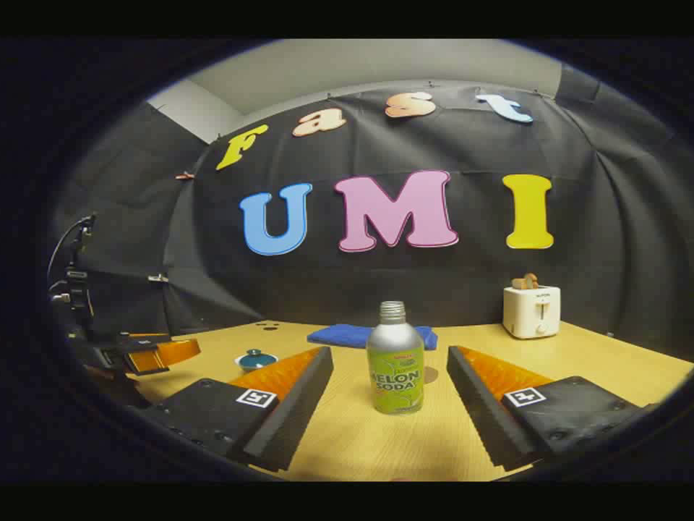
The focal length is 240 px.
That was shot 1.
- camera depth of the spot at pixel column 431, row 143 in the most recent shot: 64.5cm
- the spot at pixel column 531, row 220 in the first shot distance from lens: 54.3cm
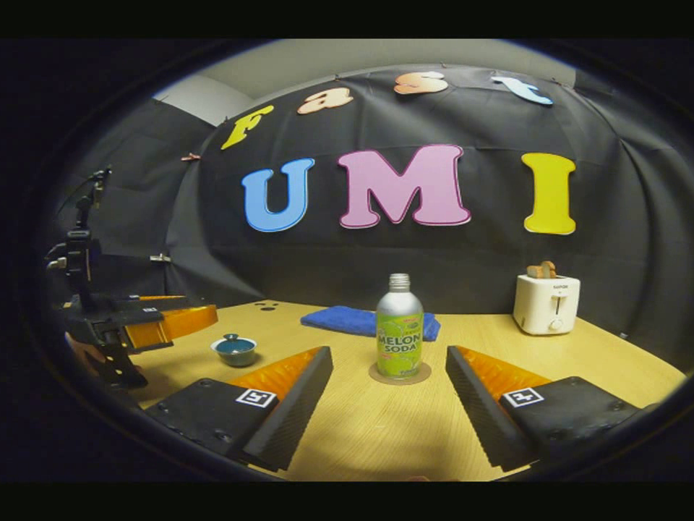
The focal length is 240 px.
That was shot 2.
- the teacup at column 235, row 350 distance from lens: 33.7cm
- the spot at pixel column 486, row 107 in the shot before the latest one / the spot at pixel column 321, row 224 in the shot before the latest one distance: 83.7cm
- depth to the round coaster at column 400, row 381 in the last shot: 29.1cm
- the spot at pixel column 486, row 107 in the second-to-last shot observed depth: 57.1cm
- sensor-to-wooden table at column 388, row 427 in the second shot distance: 18.4cm
